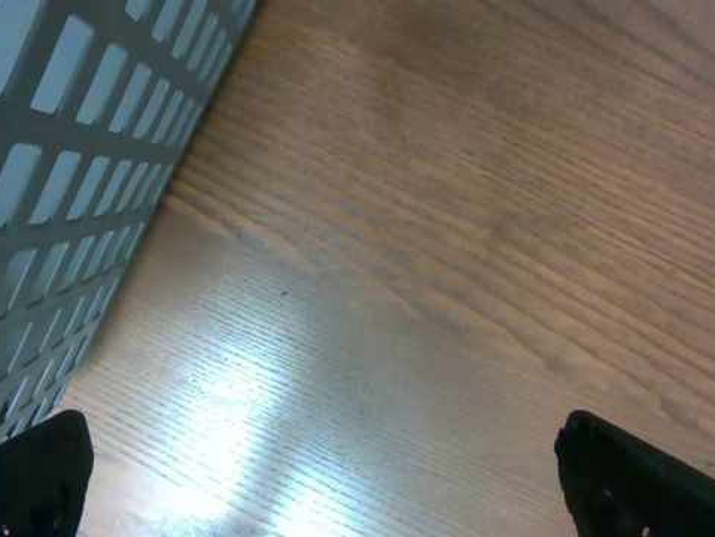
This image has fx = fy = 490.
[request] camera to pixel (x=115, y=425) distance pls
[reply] 0.331 m
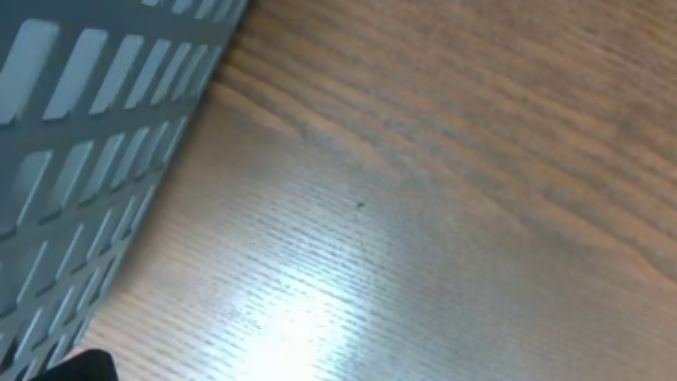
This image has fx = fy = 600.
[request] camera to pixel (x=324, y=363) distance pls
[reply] 0.342 m
